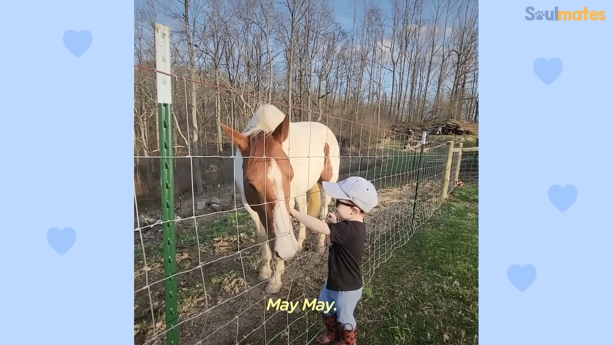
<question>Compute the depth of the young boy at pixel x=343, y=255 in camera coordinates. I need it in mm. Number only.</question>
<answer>1790</answer>
